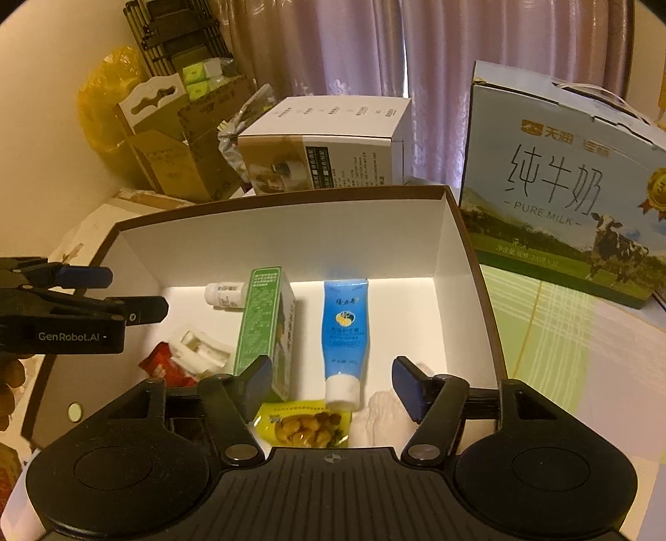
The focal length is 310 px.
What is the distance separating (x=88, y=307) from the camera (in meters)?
0.126

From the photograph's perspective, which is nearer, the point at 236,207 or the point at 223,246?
the point at 236,207

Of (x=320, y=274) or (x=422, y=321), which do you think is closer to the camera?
(x=422, y=321)

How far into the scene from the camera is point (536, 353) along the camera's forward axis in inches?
9.91

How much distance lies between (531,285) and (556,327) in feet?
0.190

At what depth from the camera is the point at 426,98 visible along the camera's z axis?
1.038m

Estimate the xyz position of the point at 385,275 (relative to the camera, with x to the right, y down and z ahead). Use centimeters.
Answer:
(5.6, -1.4, 32.5)

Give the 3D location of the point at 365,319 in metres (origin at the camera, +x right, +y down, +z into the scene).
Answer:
(0.032, 0.030, 0.296)

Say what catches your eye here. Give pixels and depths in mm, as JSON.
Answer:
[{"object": "small white pill bottle", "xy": [225, 293], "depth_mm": 315}, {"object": "white clip", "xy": [199, 348], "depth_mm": 280}, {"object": "brown-rimmed white box", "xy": [291, 232], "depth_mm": 284}, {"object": "white cloth", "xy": [383, 415], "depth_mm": 196}, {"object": "red packet", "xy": [160, 363], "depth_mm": 269}, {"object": "milk case", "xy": [562, 186], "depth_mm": 209}]

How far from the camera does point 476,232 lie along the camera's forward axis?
0.297 m

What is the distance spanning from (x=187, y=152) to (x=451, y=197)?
0.919 meters

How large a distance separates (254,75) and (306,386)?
1.663 m

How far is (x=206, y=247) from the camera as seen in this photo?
0.305 metres

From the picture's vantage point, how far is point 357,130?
28.4cm

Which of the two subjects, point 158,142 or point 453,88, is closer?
point 158,142

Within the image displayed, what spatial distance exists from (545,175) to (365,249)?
0.185m

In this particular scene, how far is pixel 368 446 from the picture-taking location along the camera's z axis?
0.198 meters

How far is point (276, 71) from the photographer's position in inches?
49.73
